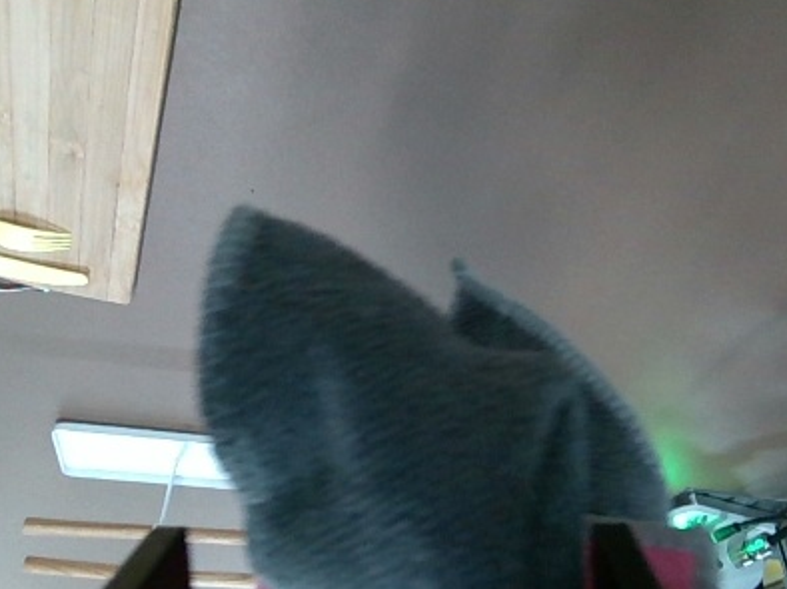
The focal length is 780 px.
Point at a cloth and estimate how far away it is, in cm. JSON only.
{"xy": [420, 456], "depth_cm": 14.4}
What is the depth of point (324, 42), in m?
0.469
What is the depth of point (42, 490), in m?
0.929
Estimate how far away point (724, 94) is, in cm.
50.5
